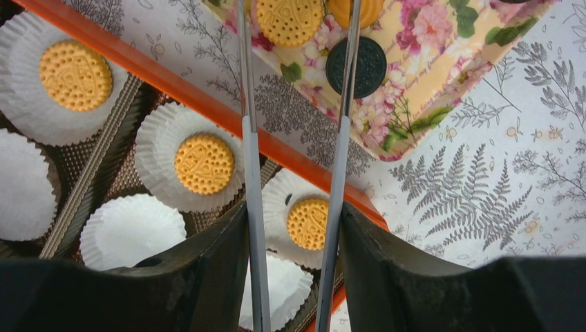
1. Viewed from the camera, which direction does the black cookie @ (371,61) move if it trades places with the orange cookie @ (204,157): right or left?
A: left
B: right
A
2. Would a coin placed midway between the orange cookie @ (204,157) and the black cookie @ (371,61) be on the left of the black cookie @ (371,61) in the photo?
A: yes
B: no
A
